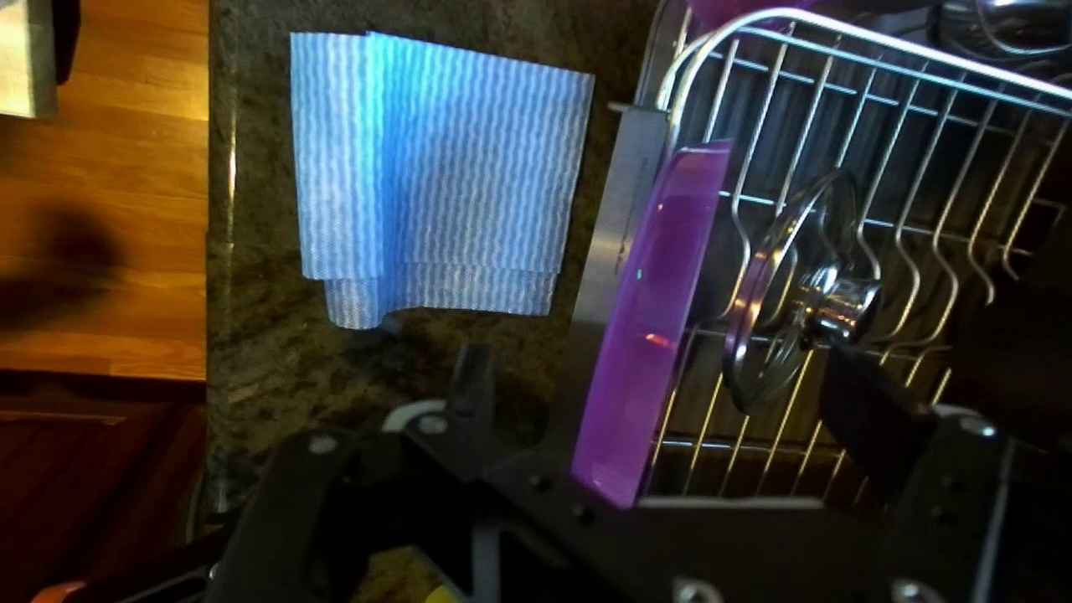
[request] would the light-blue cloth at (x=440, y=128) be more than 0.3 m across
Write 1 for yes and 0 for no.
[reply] 0
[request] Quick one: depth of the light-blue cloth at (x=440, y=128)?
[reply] 36.3 cm.
